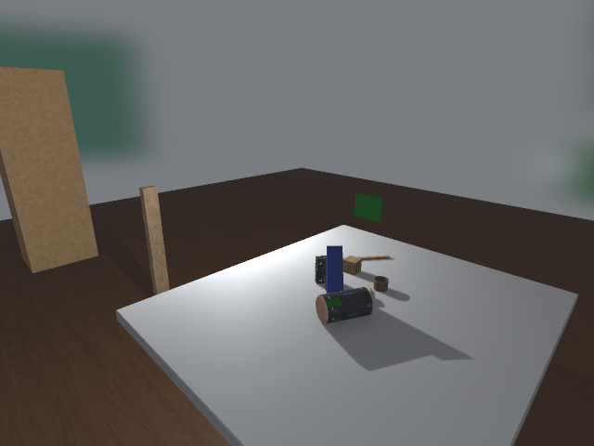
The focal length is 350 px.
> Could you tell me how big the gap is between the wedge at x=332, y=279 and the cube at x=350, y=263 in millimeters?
89
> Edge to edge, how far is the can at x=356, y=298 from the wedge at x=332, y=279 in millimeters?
53
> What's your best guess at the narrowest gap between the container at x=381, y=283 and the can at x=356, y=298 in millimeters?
93
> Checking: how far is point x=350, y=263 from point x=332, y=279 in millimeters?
133
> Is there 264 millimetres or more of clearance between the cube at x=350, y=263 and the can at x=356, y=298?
No
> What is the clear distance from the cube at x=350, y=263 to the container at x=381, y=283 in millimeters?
76
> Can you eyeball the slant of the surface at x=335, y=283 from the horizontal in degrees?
69
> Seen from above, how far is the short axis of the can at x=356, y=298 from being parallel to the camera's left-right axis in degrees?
71
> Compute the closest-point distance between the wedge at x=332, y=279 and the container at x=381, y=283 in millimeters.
90
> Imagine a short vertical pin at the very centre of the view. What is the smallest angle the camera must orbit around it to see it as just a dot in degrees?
71
